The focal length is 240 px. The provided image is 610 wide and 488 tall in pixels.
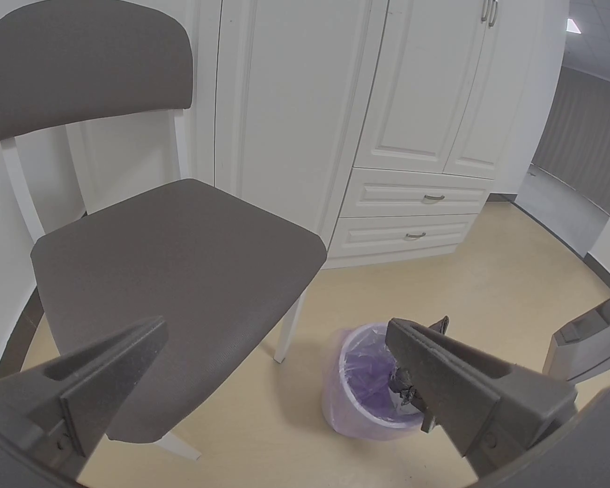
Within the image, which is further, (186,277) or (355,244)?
(355,244)

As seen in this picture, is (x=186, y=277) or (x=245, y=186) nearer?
(x=186, y=277)

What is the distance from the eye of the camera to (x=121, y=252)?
0.951 feet

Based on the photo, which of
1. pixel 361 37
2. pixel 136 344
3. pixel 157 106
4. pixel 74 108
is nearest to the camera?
pixel 136 344

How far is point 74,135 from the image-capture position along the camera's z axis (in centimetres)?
39.3

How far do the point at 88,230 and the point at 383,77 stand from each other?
75.0 cm

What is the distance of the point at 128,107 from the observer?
308mm

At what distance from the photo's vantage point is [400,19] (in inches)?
17.38

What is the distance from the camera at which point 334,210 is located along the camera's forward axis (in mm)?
792

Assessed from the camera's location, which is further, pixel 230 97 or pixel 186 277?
pixel 230 97

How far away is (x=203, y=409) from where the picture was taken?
518 millimetres

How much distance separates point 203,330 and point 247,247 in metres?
0.15

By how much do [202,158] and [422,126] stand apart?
2.206ft

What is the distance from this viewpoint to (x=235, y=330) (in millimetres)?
255

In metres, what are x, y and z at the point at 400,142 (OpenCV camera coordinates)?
(0.307, -0.304, 0.692)

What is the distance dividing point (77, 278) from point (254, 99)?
50.6 centimetres

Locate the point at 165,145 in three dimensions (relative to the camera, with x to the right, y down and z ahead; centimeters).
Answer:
(-33.9, -23.3, 49.7)

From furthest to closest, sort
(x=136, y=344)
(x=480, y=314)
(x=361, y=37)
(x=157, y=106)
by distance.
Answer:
(x=480, y=314), (x=361, y=37), (x=157, y=106), (x=136, y=344)

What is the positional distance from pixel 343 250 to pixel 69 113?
2.936 feet

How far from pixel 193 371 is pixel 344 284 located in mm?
785

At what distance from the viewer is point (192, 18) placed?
0.33 metres

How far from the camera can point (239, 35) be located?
1.277 feet

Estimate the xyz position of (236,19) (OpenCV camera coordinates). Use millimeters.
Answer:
(-135, -471, 363)
